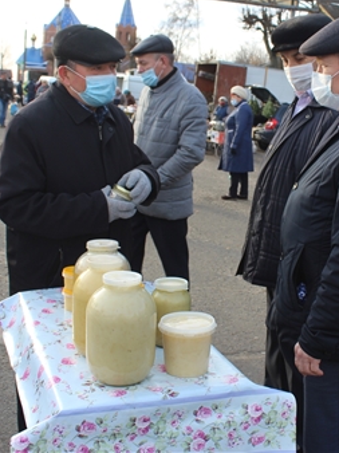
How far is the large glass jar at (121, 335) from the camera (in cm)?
172.5
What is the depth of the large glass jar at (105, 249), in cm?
221.7
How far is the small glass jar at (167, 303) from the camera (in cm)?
206.8
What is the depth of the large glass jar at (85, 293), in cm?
196.7
